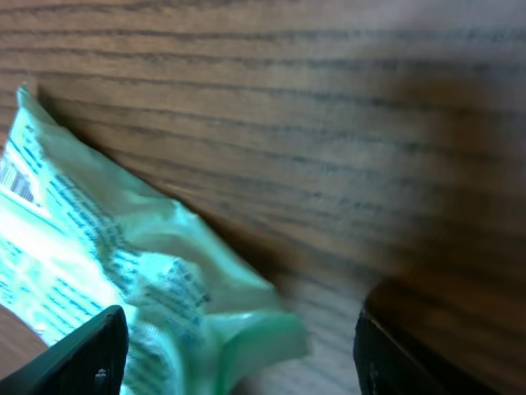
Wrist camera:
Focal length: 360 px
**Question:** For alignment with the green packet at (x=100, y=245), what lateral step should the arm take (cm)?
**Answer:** left by 4.2

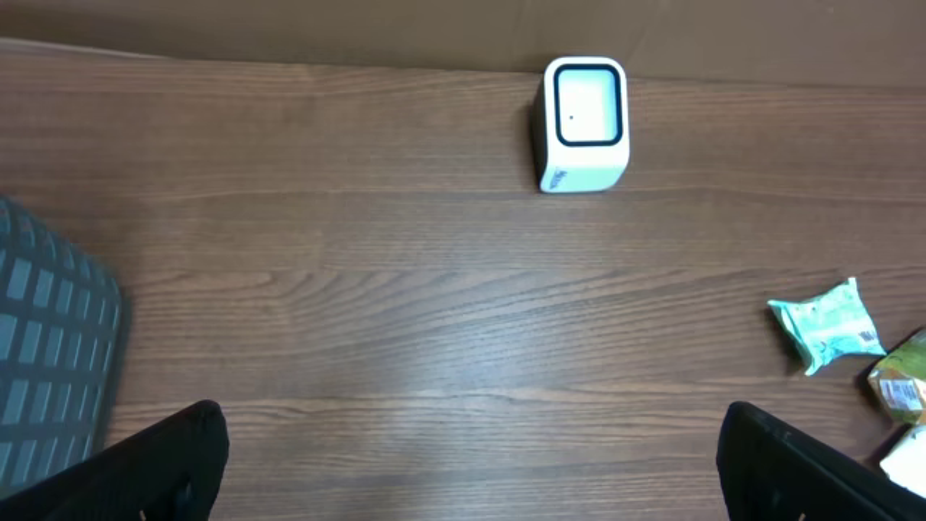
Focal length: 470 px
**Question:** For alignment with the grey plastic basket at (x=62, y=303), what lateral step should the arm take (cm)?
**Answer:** left by 28.4

